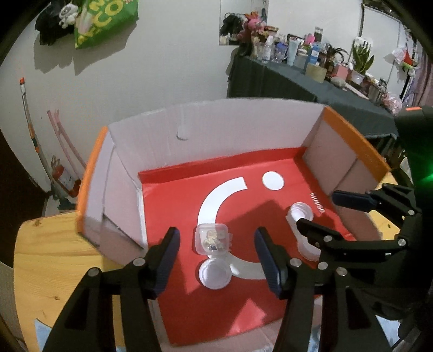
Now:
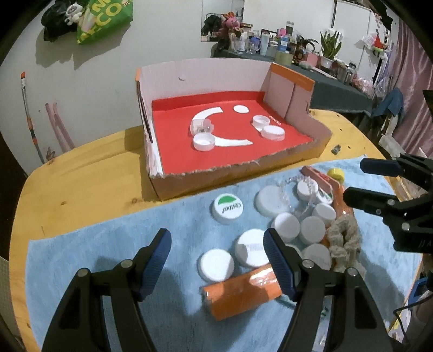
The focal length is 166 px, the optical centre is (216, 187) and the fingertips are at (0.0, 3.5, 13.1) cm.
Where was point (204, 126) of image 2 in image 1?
[217, 238]
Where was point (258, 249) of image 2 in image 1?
out of view
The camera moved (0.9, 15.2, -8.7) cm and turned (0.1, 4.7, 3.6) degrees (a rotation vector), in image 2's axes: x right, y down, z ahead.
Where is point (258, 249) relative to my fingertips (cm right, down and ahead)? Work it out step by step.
In image 1: out of view, so can't triangulate
Estimated depth ≈ 14.6 cm
Right of the camera ≈ 4.0 cm
Down from the camera ≈ 5.9 cm
From the fingertips = (right, down, depth) − fingertips = (4.0, 5.9, 14.6) − (0.0, 3.5, 13.1) = (4.0, 2.4, 1.5) cm
Between the fingers? no
